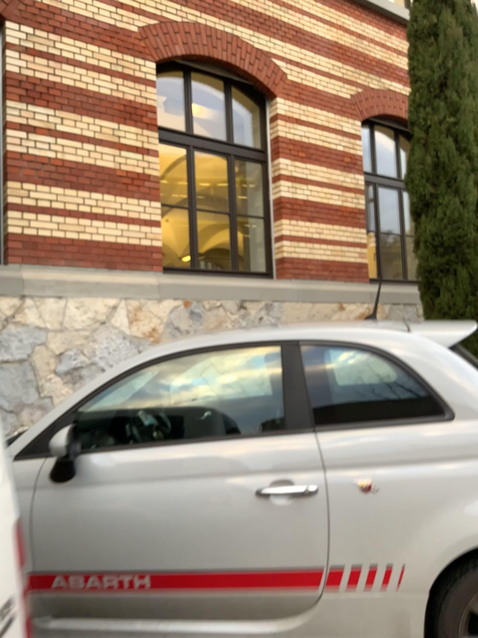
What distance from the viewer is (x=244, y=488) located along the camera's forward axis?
6.87ft

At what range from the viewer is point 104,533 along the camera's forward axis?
7.11 ft

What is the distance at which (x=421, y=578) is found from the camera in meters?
1.94

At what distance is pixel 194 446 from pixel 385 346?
2.94 feet

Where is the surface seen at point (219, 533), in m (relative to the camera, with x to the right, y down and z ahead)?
(-0.07, 0.86, 2.08)

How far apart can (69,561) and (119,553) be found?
221 millimetres

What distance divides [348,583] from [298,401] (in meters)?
0.73

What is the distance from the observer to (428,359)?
2.19m

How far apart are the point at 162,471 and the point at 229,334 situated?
0.65m

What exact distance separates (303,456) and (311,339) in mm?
490

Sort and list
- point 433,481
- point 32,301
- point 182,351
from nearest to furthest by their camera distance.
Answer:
point 433,481 → point 182,351 → point 32,301

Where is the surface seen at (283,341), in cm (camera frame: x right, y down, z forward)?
(20, 13, 230)

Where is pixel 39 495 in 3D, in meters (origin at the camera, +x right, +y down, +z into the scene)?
(-0.84, 0.77, 2.26)

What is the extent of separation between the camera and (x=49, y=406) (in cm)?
487

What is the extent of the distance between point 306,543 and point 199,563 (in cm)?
43

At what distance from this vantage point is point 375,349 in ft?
7.38

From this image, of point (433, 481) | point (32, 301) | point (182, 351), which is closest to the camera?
point (433, 481)

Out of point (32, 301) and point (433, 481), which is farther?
point (32, 301)

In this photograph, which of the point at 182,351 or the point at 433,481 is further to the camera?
the point at 182,351

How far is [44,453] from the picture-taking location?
92.6 inches

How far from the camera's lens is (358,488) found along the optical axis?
2.02 m

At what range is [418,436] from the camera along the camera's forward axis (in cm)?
206
